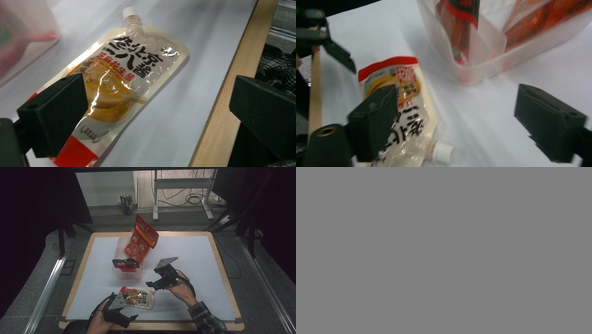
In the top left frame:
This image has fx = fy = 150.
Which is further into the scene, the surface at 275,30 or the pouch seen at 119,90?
surface at 275,30
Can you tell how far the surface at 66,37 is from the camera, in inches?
7.6
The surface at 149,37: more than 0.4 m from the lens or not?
No.
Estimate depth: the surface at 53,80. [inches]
6.1
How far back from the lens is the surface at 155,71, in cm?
15.2
